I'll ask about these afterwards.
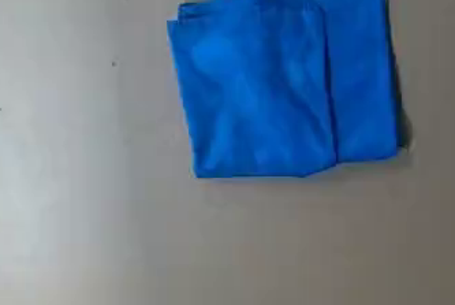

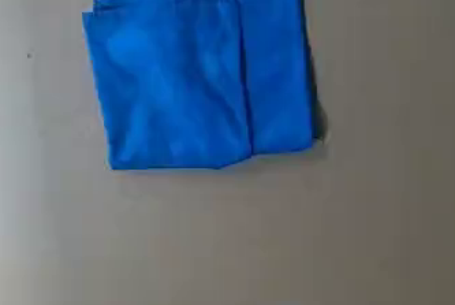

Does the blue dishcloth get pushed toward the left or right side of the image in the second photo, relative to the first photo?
left
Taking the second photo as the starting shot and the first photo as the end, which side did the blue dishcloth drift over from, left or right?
left
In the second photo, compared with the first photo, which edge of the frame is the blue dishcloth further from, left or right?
right
